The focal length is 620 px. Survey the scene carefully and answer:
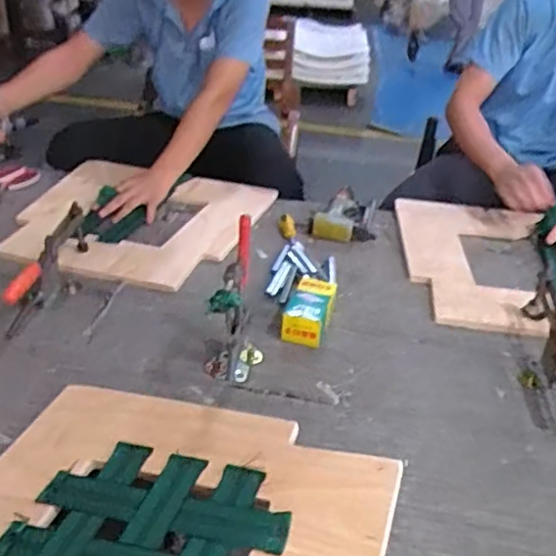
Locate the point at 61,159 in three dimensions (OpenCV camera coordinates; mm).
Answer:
(-545, -298, 1567)

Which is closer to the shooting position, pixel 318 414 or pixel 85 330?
pixel 318 414

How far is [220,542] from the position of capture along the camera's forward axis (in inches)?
23.34

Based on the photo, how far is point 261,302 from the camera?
42.86 inches

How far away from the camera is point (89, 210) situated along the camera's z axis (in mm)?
1328

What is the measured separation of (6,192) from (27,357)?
0.583 meters

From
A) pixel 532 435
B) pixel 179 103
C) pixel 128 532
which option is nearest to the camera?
pixel 128 532

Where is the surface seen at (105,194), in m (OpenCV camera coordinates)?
(-0.370, -0.179, 1.333)

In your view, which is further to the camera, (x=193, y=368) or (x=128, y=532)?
(x=193, y=368)

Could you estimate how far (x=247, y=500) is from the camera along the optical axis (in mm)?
632

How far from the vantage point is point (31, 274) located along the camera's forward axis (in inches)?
38.61

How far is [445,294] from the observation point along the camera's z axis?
1129 millimetres

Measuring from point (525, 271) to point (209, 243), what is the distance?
2.052ft

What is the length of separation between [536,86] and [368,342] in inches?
34.88

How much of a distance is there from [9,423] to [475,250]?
949 millimetres

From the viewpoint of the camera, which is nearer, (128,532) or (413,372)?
(128,532)

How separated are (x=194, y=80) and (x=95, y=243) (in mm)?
723

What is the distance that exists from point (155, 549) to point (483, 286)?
0.787 m

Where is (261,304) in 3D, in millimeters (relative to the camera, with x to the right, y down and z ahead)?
(-28, 47, 1080)

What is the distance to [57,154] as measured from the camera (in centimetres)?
155.2

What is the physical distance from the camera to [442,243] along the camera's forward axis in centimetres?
129.0

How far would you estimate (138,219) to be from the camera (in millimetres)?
1316

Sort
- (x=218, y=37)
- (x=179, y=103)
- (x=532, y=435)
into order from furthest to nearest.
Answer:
(x=179, y=103) → (x=218, y=37) → (x=532, y=435)
